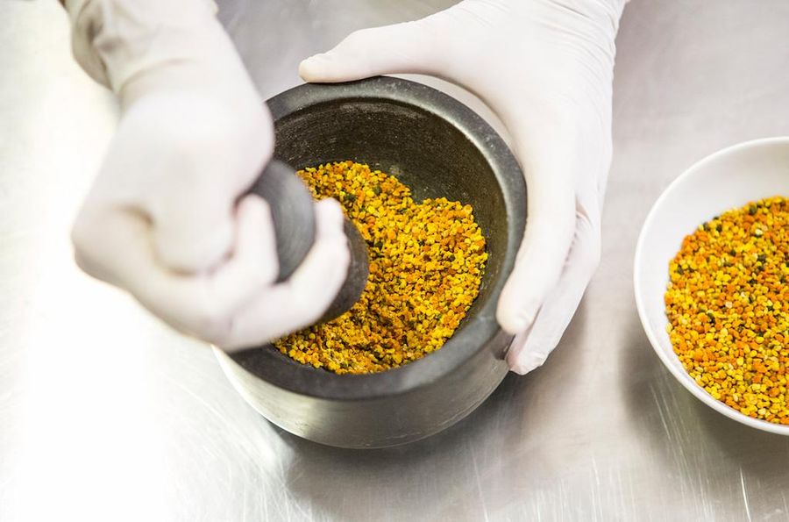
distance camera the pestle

48.4 cm

